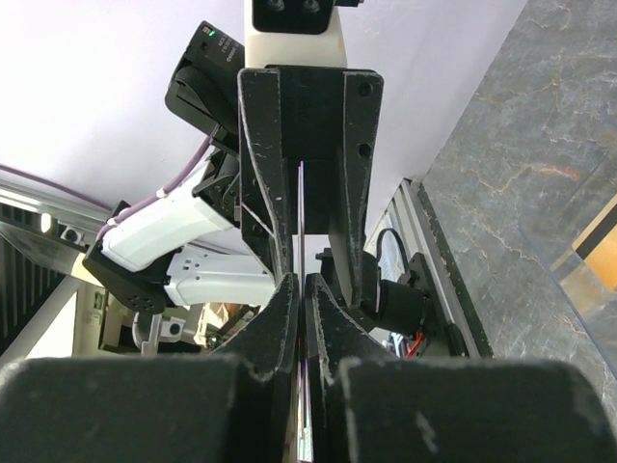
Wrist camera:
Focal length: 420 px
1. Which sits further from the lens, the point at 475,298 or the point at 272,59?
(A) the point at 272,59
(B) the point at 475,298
(B)
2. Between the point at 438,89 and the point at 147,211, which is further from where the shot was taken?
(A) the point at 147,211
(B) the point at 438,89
(B)
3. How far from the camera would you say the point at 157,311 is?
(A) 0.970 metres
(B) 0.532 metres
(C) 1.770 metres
(B)
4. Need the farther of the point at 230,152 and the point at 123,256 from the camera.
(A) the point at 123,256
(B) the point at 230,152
(A)
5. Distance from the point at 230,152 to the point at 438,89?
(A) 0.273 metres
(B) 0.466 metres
(B)
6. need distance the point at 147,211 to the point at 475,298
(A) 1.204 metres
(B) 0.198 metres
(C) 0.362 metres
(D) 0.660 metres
(C)
